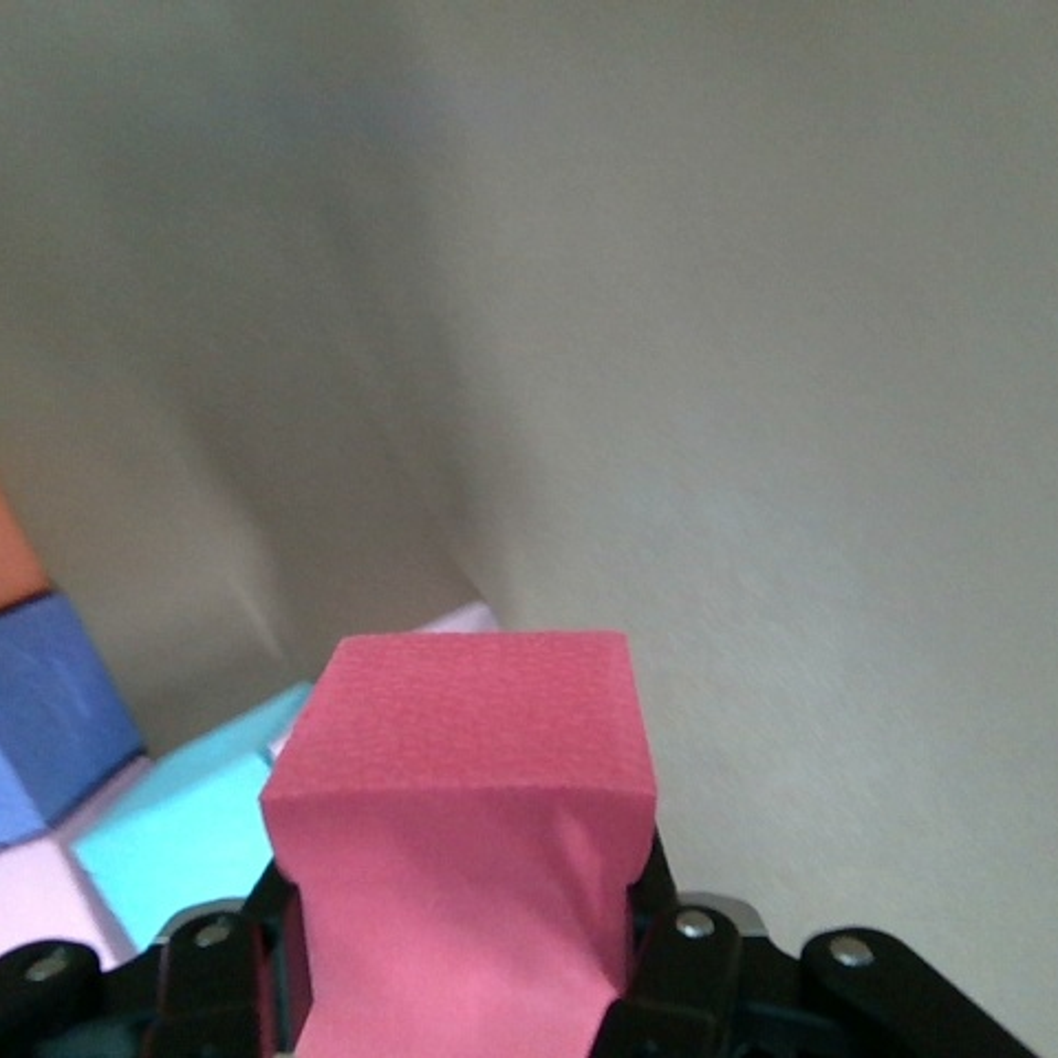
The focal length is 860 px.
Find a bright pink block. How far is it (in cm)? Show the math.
Pixel: (461, 792)
Endpoints: (274, 845), (649, 845)
Size in the image = 649 − 274 = 375 px
Real size ≈ 5.4 cm
Distance = focal length × real size ÷ size in the image = 860 × 5.4 ÷ 375 = 12.4 cm
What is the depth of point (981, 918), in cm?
30.0
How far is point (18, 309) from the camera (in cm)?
27.0
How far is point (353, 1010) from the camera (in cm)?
12.9
